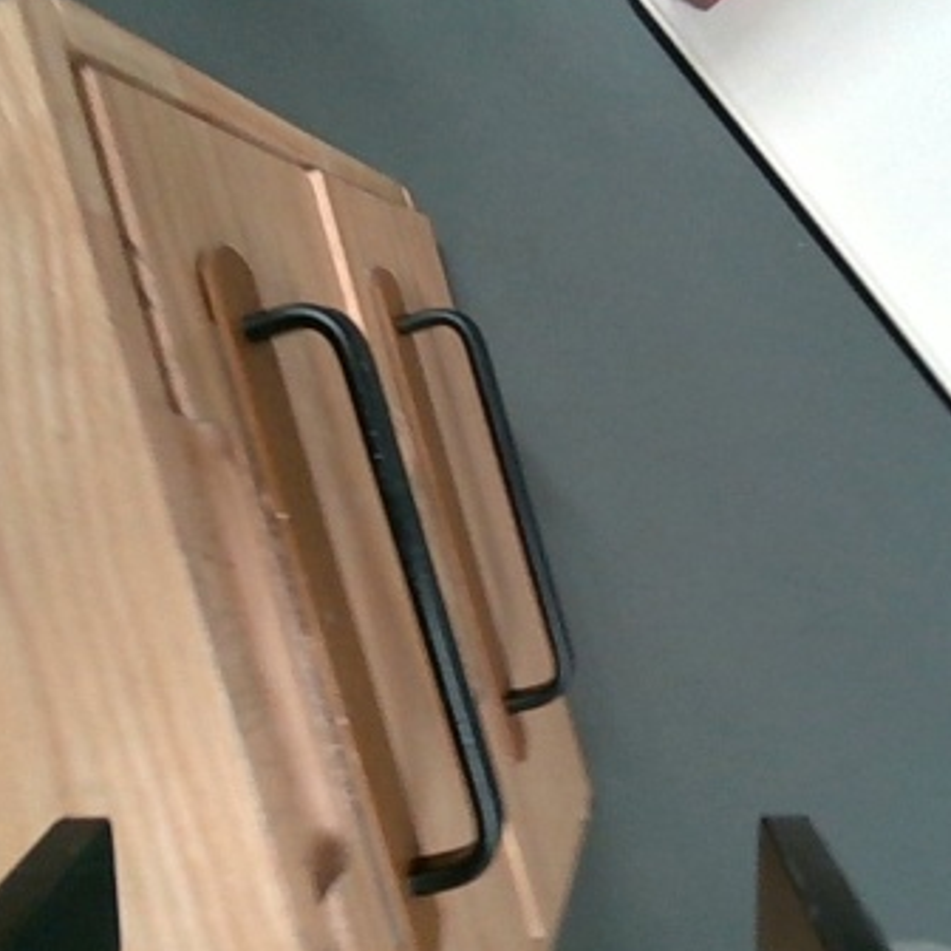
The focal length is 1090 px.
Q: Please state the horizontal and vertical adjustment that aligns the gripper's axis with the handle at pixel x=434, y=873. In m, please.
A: 0.008m to the left, 0.080m down
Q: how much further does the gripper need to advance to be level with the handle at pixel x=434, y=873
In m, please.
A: 0.141m
